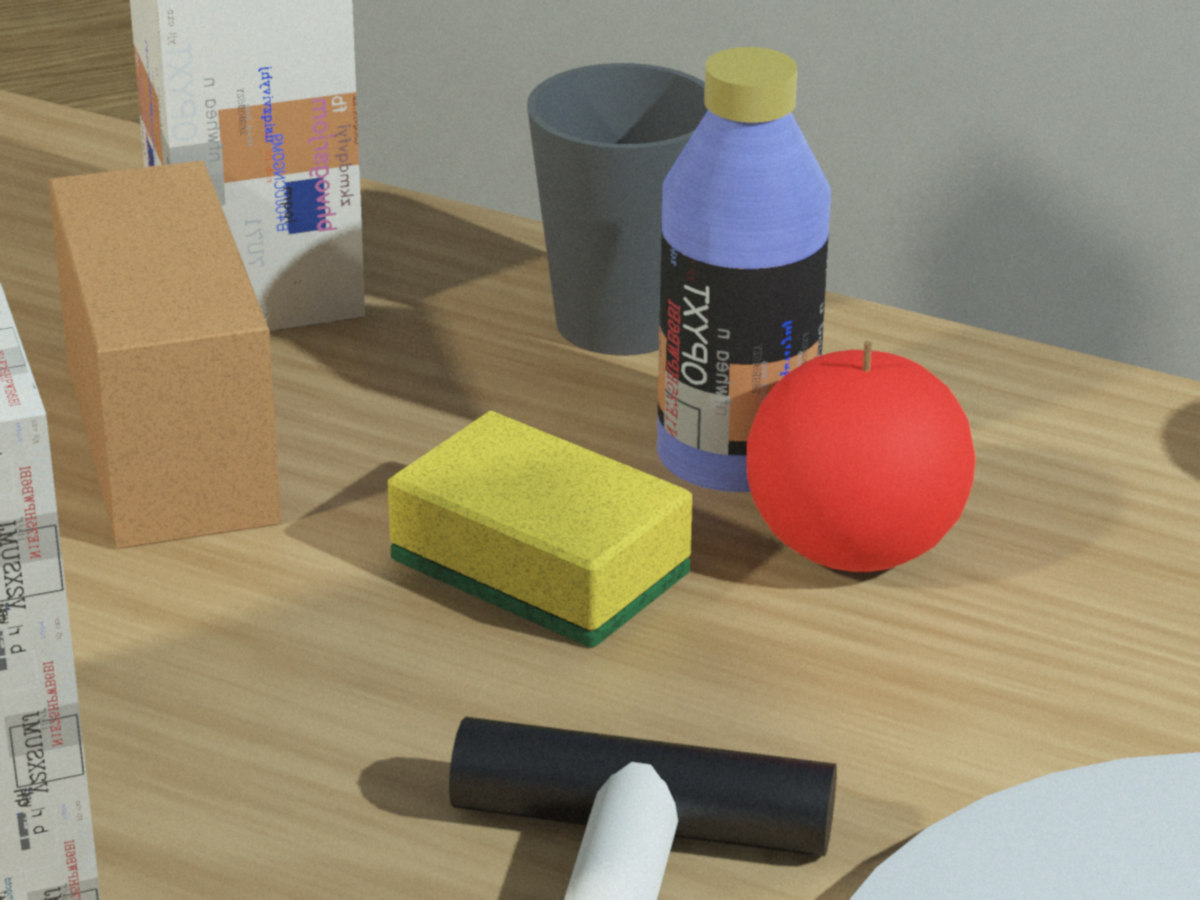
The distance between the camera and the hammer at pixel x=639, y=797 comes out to 81.9 centimeters.
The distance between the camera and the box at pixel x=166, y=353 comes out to 93.3 centimeters.
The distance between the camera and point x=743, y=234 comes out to 94.5 centimeters.
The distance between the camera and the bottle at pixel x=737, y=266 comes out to 95.2 centimeters.
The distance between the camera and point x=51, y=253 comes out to 114.0 centimeters.
